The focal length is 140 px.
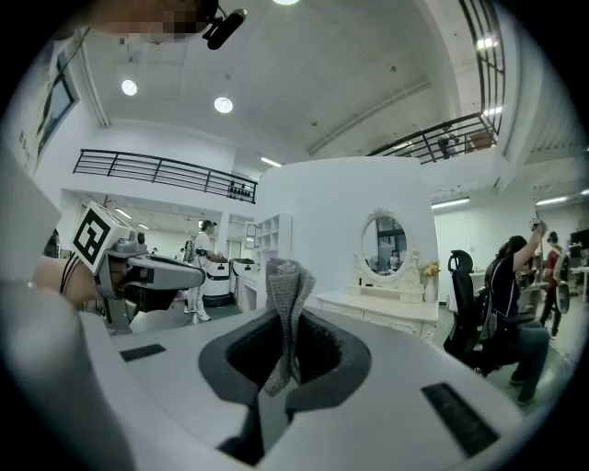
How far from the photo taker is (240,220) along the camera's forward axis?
4172 mm

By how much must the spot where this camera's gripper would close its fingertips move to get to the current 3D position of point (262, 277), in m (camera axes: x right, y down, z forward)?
(-0.508, 0.608, 2.196)

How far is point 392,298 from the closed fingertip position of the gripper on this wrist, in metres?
1.251

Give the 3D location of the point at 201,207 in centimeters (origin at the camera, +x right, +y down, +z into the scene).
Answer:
(-244.7, -83.5, 328.1)

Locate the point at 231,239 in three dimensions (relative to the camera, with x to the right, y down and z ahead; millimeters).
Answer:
(-2112, 32, 4561)

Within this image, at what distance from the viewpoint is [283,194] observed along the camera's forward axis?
2803mm

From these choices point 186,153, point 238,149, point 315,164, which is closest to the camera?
point 315,164

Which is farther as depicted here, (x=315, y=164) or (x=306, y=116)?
(x=306, y=116)

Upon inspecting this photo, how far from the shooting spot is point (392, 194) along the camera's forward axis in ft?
3.737

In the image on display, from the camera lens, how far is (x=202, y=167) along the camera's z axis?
3.454m

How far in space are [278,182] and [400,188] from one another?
8.504 ft

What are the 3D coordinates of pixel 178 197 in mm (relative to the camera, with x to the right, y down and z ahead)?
(-3008, -1087, 2968)

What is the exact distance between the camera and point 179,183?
3.070 m

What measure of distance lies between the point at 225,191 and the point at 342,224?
3659 mm

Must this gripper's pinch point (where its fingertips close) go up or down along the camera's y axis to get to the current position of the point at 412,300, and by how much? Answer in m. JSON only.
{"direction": "down", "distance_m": 0.405}

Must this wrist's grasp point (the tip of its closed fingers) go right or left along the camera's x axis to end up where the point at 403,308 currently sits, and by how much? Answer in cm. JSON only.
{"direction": "right", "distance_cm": 74.6}

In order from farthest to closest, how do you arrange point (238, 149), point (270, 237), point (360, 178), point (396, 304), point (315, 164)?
point (238, 149), point (270, 237), point (315, 164), point (360, 178), point (396, 304)

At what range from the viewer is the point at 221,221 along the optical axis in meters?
3.557

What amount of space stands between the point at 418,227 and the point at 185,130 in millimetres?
6027

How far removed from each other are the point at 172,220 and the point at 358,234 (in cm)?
538.3

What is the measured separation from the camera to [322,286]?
1.683 metres

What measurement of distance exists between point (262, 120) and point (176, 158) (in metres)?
3.010

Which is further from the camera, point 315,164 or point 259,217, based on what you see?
point 259,217

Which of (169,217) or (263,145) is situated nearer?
(169,217)

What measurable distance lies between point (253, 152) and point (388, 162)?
16.150 feet

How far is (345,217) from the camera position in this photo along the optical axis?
1.563 metres

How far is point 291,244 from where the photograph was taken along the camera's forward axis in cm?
233.7
